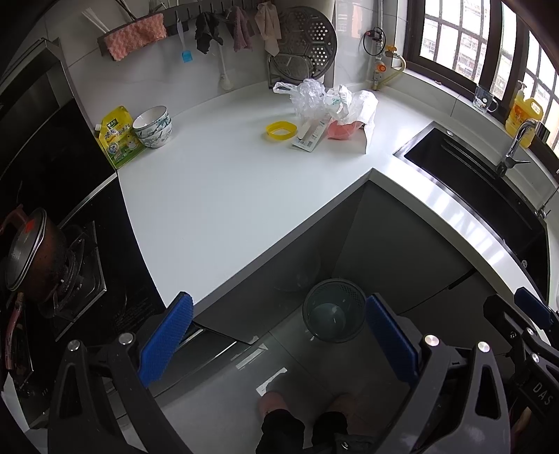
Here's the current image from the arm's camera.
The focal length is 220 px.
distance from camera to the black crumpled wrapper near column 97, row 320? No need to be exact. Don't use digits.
Can't see any black crumpled wrapper.
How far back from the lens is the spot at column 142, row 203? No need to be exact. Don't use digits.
Four hundred thirteen millimetres.
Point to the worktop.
column 210, row 196
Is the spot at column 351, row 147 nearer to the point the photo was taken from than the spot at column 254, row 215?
No.
